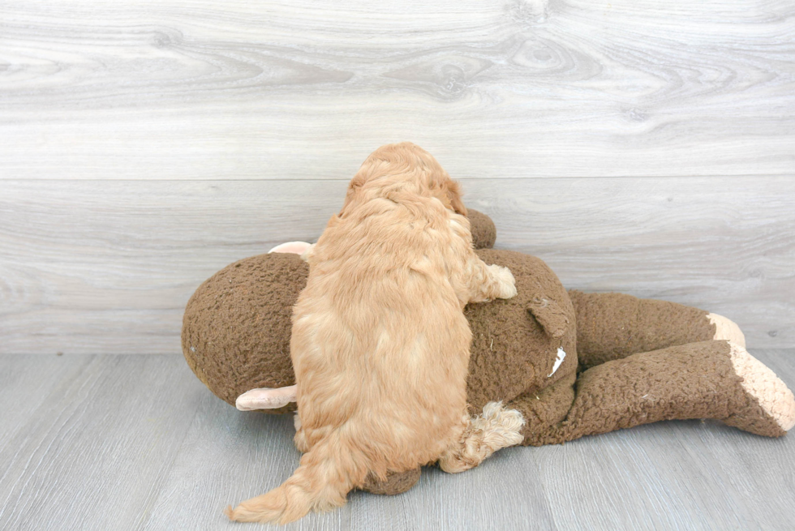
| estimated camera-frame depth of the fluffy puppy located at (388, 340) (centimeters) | 63 |
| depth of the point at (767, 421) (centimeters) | 72 |
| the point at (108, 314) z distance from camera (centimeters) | 92 |
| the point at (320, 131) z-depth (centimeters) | 83 |
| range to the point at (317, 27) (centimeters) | 80 |
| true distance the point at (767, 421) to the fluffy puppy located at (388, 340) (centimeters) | 38 |
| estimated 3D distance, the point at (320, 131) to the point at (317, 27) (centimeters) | 11 |
